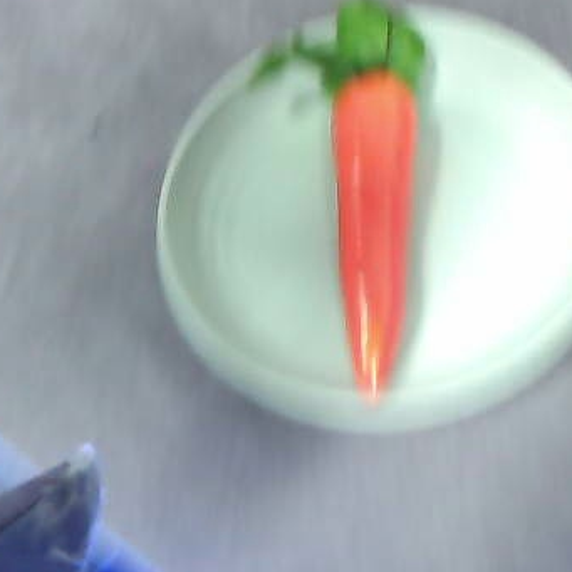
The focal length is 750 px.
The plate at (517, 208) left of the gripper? No.
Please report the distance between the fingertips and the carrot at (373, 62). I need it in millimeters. Roughly 255 millimeters.
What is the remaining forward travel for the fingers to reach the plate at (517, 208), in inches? Roughly 8.6 inches.
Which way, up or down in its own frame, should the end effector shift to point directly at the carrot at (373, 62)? Up.
